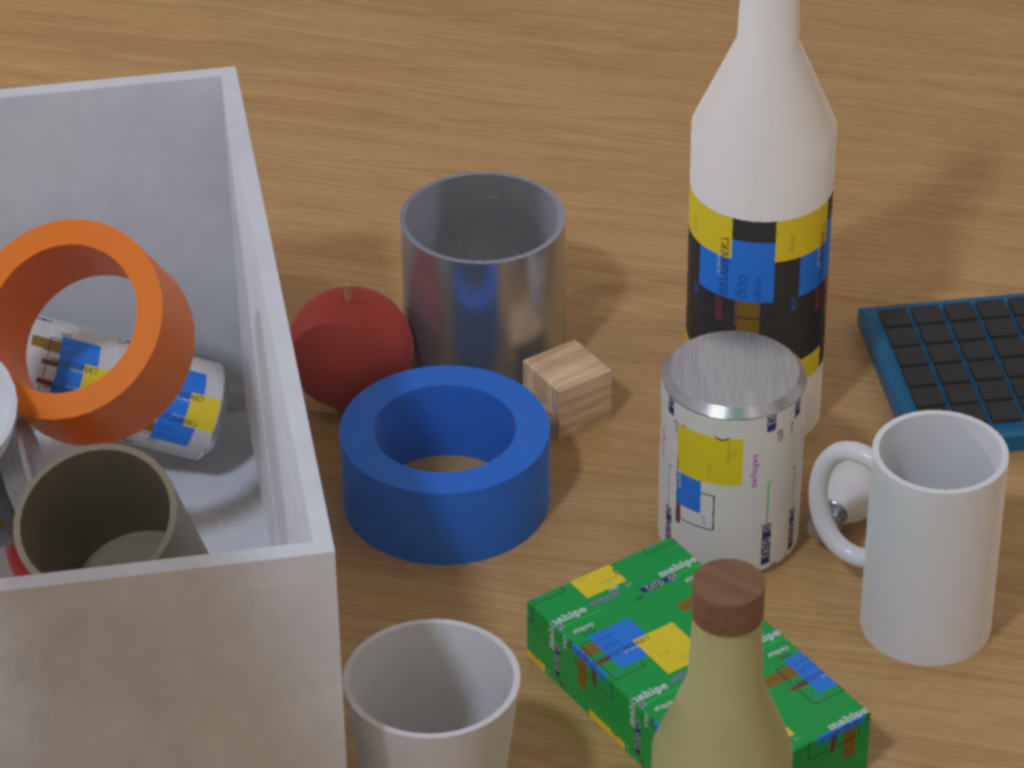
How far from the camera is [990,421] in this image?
175.8 cm

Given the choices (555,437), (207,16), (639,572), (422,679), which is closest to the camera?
(422,679)

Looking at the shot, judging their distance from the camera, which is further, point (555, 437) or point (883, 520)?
point (555, 437)

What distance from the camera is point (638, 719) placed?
60.92 inches

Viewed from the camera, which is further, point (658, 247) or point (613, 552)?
point (658, 247)

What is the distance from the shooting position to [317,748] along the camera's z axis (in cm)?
141.7

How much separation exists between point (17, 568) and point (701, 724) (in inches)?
16.17

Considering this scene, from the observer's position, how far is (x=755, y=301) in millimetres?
1704

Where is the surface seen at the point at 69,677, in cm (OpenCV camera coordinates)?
(-18.8, 12.5, 136.8)

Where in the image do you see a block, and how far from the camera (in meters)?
(570, 388), 1.753 meters

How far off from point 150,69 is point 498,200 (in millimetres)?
369

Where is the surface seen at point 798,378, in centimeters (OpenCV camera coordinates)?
(14.5, -0.3, 163.1)

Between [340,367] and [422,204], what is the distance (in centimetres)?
11.1

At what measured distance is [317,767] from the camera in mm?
1423

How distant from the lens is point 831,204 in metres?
1.699

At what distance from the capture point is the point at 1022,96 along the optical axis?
2.054 meters

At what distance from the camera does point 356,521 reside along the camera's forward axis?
5.583 feet

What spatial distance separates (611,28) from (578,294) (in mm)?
306
